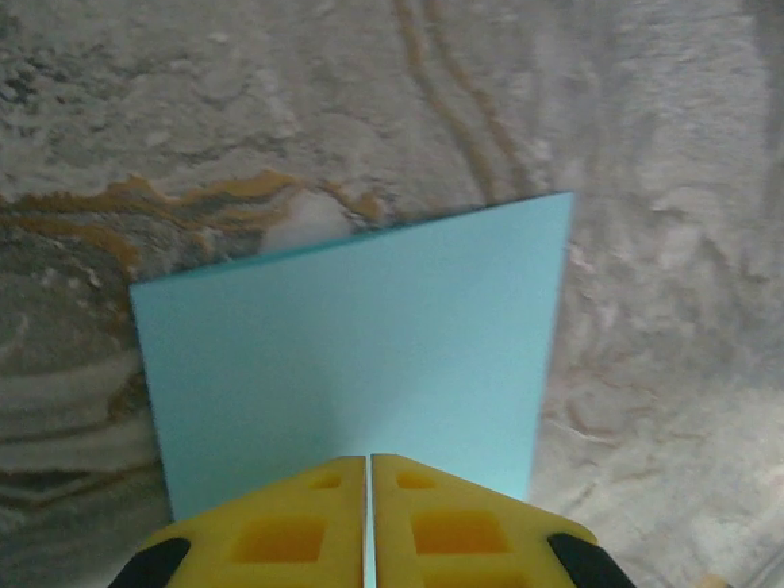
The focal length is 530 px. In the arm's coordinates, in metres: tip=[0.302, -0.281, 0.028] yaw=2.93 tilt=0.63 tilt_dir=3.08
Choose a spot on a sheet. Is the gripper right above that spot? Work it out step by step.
Sheet: at (352, 337)
Where the gripper would land: (323, 441)
Error right in the picture ≈ 0.007 m
Error up in the picture ≈ 0.021 m
Picture right, in the arm's axes = (cos(yaw), sin(yaw)) = (cos(2.93), sin(2.93)) = (-0.978, 0.210)
Picture up, in the arm's axes = (-sin(yaw), cos(yaw)) = (-0.210, -0.978)
Move = error right × picture right + error up × picture up = 0.007 × (-0.978, 0.210) + 0.021 × (-0.210, -0.978) = (-0.011, -0.019) m
Target = tip + move = (0.302, -0.281) + (-0.011, -0.019) = (0.291, -0.300) m
Length of the move = √((-0.011)² + (-0.019)²) = 0.022 m
Lined up (within 0.02 m)? 0.022 ≥ 0.02, so no
